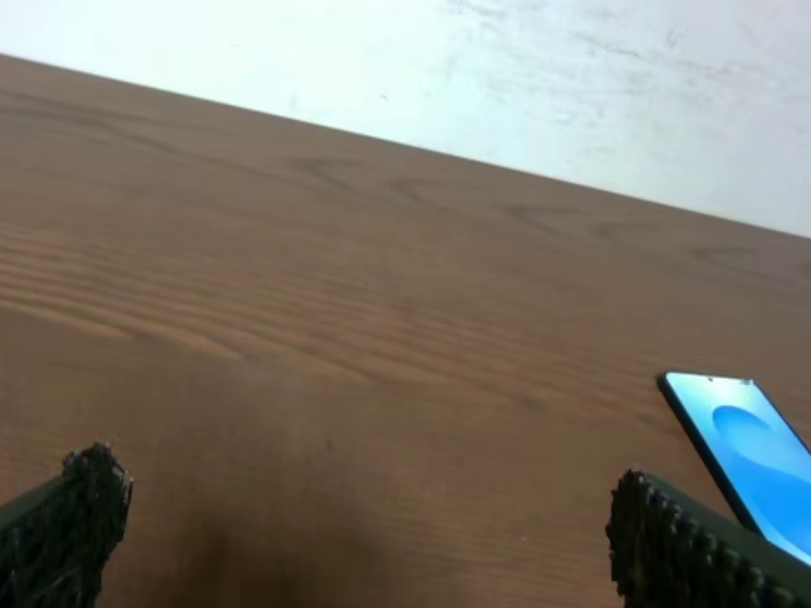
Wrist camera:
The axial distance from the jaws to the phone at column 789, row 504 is 0.149 m.
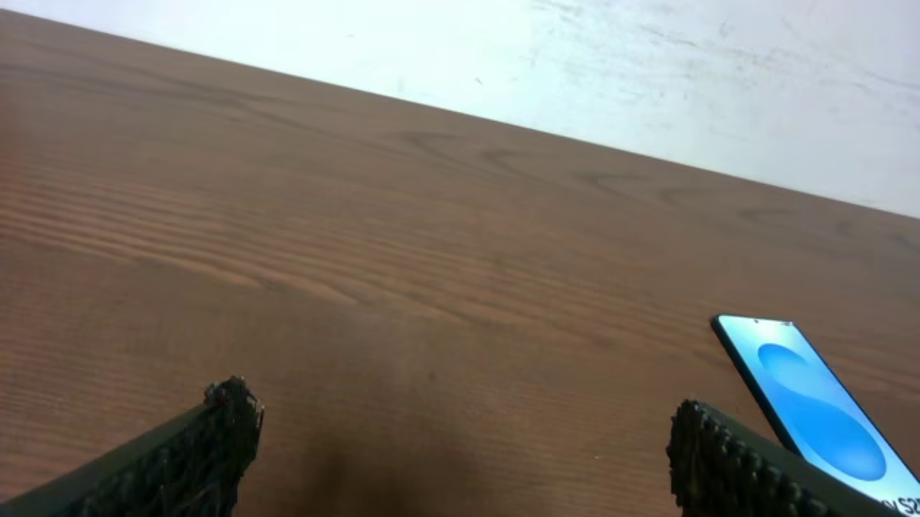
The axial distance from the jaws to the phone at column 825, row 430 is 0.147 m.
